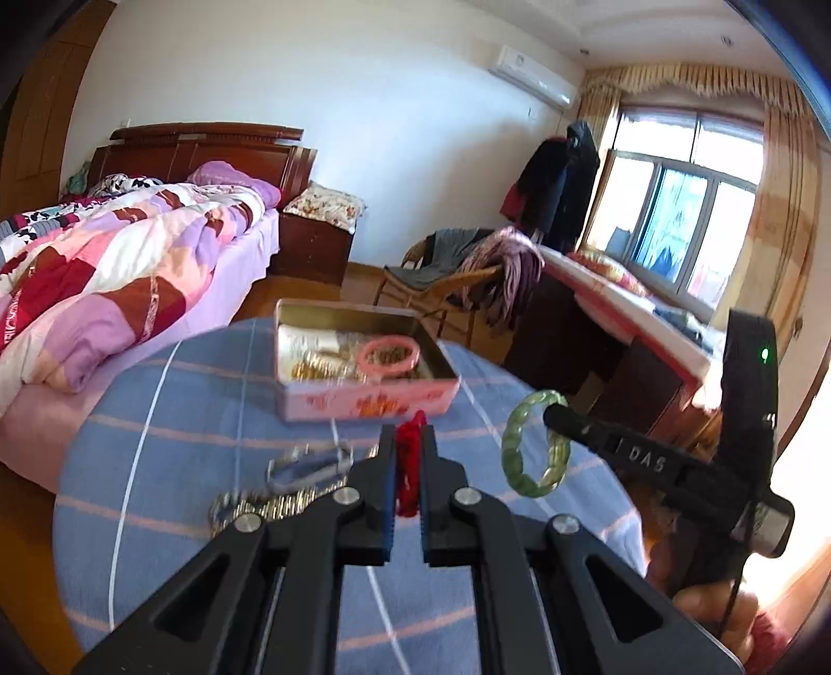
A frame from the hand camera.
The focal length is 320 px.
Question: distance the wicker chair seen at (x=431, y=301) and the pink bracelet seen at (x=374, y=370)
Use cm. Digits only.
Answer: 94.5

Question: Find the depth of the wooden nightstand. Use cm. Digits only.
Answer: 199.7

